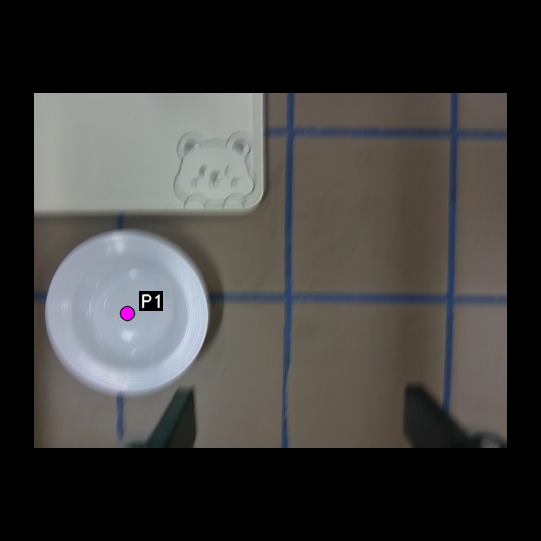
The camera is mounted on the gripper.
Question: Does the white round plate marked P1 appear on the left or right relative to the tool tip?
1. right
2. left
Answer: 2.

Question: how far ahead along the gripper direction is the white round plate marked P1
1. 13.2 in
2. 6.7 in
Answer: 1.

